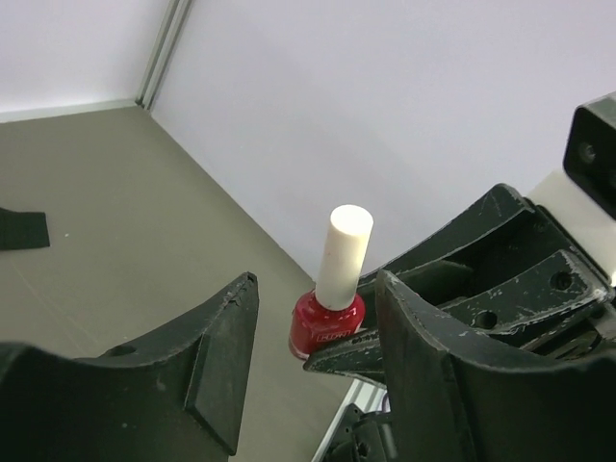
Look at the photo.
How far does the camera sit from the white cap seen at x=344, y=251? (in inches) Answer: The white cap seen at x=344, y=251 sits about 5.2 in away.
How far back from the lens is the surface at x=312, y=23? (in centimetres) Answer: 62.9 cm from the camera.
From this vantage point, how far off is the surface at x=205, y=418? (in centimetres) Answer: Roughly 8.3 cm.
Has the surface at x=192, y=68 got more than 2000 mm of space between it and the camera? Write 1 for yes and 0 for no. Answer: 0
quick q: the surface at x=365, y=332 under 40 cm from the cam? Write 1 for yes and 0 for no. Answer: 1
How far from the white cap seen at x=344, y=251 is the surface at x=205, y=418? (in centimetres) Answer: Approximately 6.9 cm.
